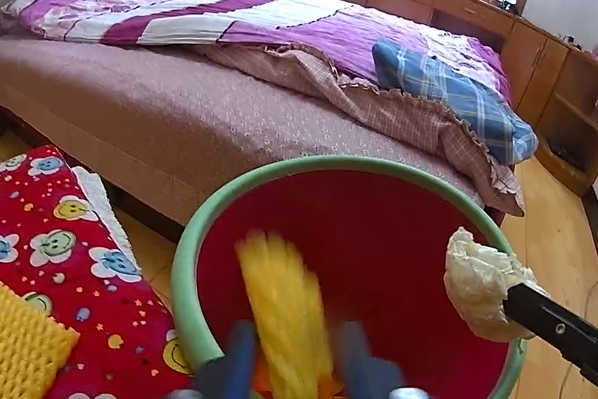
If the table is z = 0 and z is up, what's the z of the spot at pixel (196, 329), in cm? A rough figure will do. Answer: It's 2 centimetres up.
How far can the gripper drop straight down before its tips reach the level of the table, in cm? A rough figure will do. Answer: The drop is 6 centimetres.
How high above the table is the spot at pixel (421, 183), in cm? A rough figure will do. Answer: It's 2 centimetres up.
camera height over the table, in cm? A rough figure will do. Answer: The camera is at 18 centimetres.
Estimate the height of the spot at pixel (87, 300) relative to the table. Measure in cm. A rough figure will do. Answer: It's 0 centimetres up.
